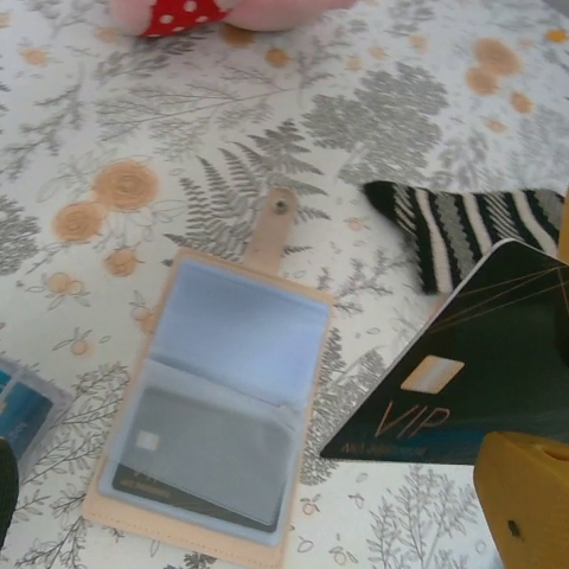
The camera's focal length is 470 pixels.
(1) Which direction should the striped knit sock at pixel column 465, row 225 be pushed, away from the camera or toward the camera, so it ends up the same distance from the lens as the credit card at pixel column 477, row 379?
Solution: toward the camera
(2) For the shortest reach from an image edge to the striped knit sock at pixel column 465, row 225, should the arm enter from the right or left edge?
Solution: right
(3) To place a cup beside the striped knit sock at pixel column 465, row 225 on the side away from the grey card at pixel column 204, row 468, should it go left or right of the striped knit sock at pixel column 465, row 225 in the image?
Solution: right
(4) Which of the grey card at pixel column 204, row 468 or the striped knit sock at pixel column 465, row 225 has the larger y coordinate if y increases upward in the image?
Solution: the striped knit sock
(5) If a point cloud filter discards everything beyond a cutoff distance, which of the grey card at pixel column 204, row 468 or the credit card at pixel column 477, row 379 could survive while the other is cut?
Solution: the credit card
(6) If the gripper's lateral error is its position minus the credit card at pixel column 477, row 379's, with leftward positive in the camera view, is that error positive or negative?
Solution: positive
